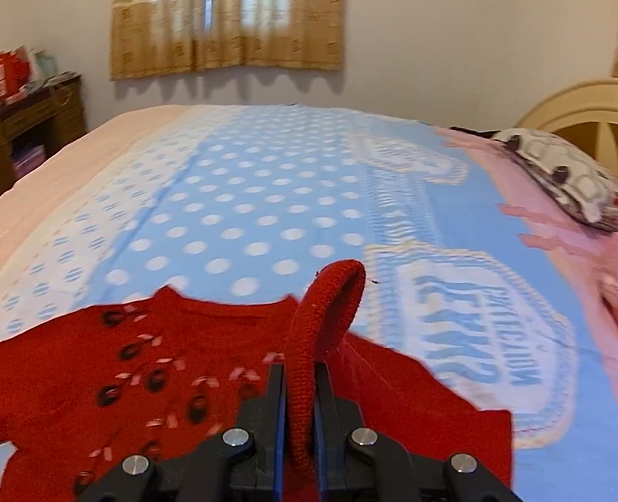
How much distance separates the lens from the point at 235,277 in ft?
1.303

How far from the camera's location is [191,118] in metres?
0.980

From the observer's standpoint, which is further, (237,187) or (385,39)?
(385,39)

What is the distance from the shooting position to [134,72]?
1681 mm

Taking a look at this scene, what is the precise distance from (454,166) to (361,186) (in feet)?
1.141

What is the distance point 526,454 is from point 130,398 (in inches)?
15.48

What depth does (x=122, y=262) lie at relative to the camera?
0.407 m

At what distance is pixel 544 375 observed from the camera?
0.992 ft

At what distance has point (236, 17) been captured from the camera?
151.3cm

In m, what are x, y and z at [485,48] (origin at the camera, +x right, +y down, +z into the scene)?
(1.087, -1.290, 1.524)

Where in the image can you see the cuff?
[323,327]

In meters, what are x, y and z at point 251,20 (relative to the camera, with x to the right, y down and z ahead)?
(-0.304, -1.354, 1.539)

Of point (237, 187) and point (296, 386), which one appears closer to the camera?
point (296, 386)

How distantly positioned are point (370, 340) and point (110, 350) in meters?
0.277

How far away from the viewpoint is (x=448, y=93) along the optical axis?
1750mm

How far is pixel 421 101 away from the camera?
5.940ft

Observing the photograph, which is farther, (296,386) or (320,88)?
(320,88)

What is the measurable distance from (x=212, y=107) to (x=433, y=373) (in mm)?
1187
